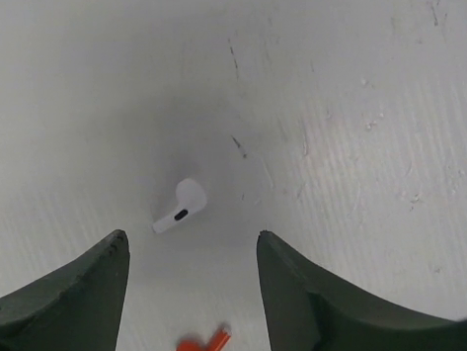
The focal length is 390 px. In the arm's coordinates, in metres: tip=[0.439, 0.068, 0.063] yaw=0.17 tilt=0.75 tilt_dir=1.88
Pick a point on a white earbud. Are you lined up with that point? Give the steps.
White earbud: pixel (190, 192)
Going straight down, the gripper lands at: (204, 218)
Offset right in the image ≈ -0.008 m
Offset up in the image ≈ 0.013 m
Image right, in the arm's axes = (cos(yaw), sin(yaw)) = (cos(0.17), sin(0.17)) = (0.986, 0.169)
Image up, in the arm's axes = (-sin(yaw), cos(yaw)) = (-0.169, 0.986)
Move = offset right × image right + offset up × image up = -0.008 × (0.986, 0.169) + 0.013 × (-0.169, 0.986) = (-0.010, 0.011) m
Goal = tip + move = (0.439, 0.068) + (-0.010, 0.011) = (0.429, 0.079) m
Length of the move = √((-0.010)² + 0.011²) = 0.015 m
Lined up (within 0.02 m)? 0.015 < 0.02, so yes
